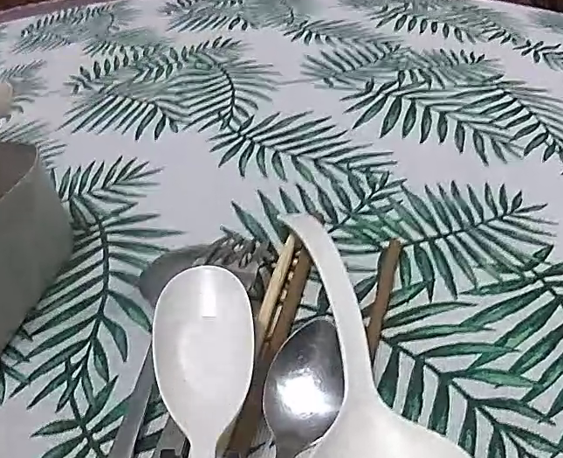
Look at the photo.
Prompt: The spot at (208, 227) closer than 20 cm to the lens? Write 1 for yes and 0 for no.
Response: 0

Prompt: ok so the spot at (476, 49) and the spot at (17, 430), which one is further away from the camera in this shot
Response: The spot at (476, 49).

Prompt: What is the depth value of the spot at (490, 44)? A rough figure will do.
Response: 44 cm.

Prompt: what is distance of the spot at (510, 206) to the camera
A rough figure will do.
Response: 26 cm.

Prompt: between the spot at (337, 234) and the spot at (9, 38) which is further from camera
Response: The spot at (9, 38).

